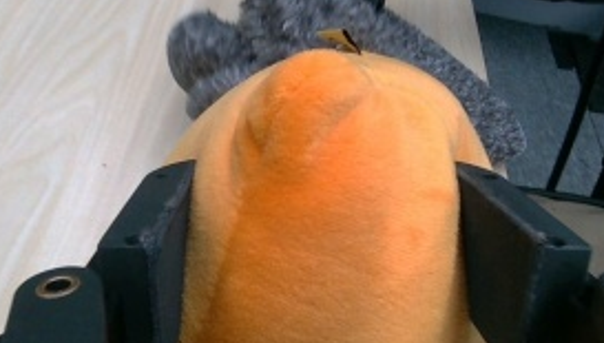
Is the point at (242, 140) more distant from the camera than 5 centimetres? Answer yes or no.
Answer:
yes
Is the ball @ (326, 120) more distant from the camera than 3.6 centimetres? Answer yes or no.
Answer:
yes
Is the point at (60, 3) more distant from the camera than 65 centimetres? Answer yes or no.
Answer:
no
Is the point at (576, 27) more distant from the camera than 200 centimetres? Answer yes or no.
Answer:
no
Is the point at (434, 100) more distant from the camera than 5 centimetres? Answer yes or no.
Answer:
yes
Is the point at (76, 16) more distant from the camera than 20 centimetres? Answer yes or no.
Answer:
yes
